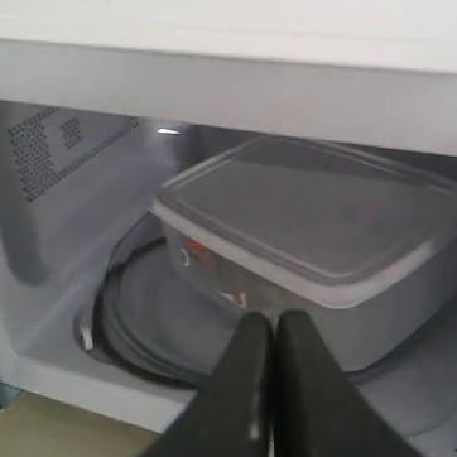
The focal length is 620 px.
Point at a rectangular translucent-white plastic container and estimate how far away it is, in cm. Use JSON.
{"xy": [341, 235], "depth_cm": 35.7}
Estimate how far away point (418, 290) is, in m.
0.348
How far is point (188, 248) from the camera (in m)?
0.406
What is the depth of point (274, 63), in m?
0.226
